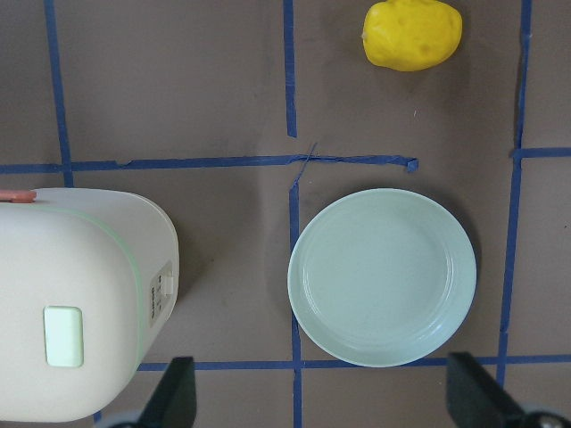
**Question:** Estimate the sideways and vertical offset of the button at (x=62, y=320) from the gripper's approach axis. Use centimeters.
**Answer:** The alignment correction needed for the button at (x=62, y=320) in the tool frame is 16.6 centimeters to the left and 2.5 centimeters down.

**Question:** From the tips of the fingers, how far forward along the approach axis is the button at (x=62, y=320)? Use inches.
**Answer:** About 4.7 inches along the axis.

